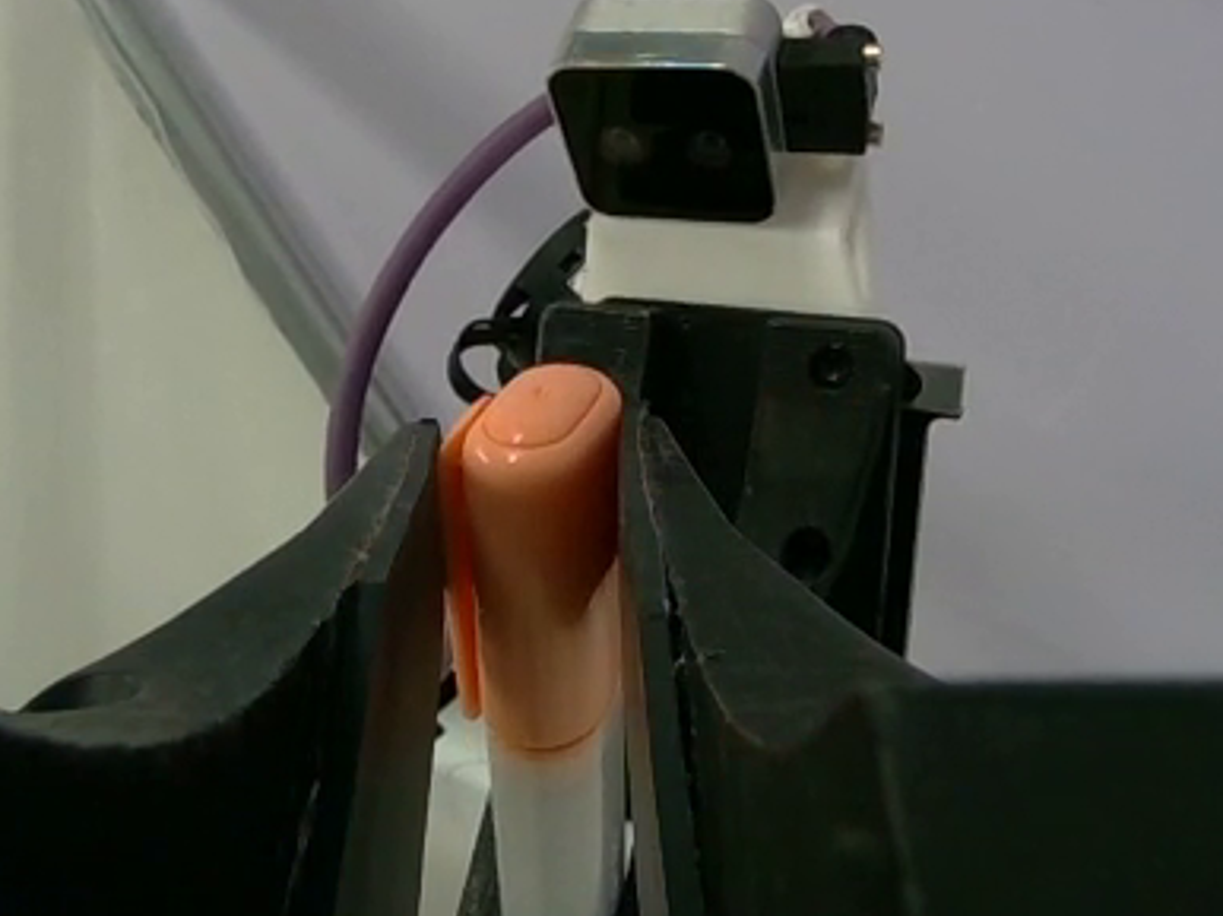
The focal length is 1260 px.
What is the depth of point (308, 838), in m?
0.074
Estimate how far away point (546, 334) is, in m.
0.245
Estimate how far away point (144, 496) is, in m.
0.944
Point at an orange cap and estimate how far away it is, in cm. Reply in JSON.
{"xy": [527, 467], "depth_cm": 12.7}
